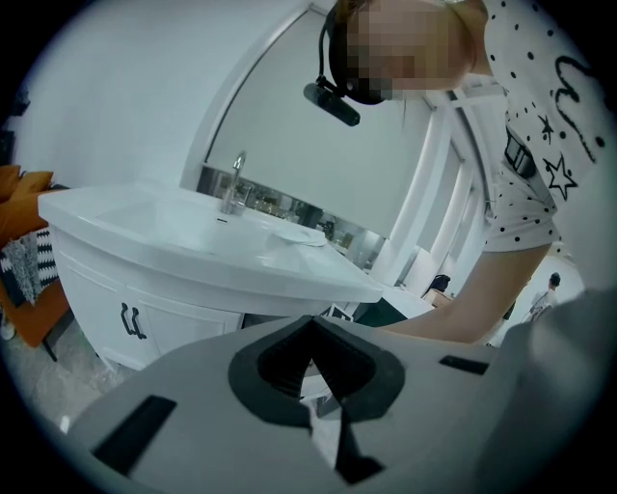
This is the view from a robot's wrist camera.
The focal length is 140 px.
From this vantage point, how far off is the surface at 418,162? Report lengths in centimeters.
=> Approx. 107.1 cm
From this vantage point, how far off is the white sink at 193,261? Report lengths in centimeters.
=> Approx. 19.6 cm
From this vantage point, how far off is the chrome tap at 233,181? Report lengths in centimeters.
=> Approx. 51.7 cm
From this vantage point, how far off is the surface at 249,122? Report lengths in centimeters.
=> Approx. 61.2 cm
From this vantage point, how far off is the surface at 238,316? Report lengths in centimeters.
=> Approx. 30.0 cm
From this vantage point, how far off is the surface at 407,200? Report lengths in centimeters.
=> Approx. 115.3 cm
